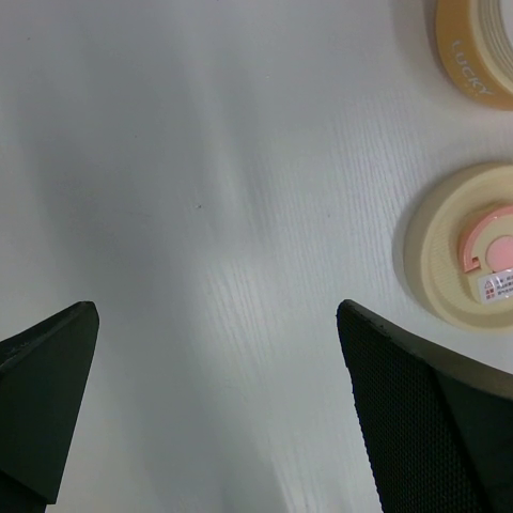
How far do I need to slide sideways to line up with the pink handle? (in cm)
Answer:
right 16.8 centimetres
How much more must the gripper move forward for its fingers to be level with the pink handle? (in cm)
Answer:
9.2 centimetres
